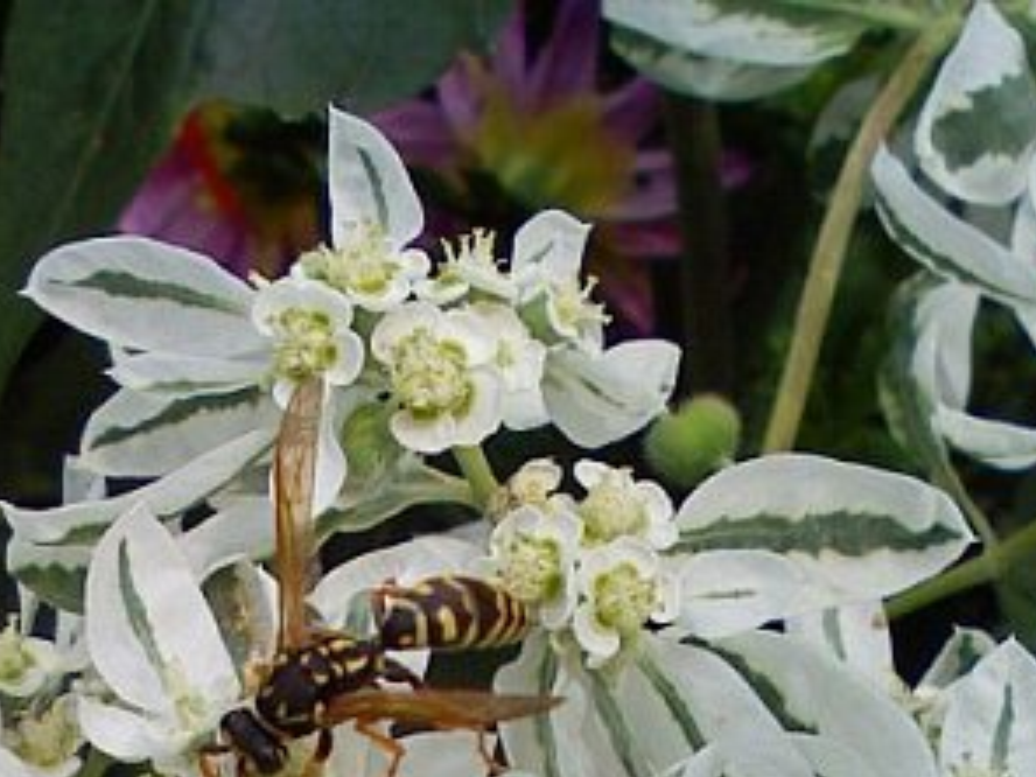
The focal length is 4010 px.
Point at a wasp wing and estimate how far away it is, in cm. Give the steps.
Location: (295, 512)
Endpoints: (288, 652), (302, 383)
Apparent size = sqrt((302 - 288)^2 + (652 - 383)^2) = 269 px
True size ≈ 1.3 cm
Depth = focal length * true size / apparent size = 4010 * 1.3 / 269 = 19.4 cm
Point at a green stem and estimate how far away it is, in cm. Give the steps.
Location: (841, 236)
Endpoints: (764, 449), (925, 29)
Apparent size = sqrt((925 - 764)^2 + (449 - 29)^2) = 450 px
True size ≈ 2.7 cm
Depth = focal length * true size / apparent size = 4010 * 2.7 / 450 = 24.1 cm
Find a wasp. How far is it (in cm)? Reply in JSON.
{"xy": [351, 659], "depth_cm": 19.7}
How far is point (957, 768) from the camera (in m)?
0.20
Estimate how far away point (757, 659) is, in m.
0.21
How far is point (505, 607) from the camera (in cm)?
19.9
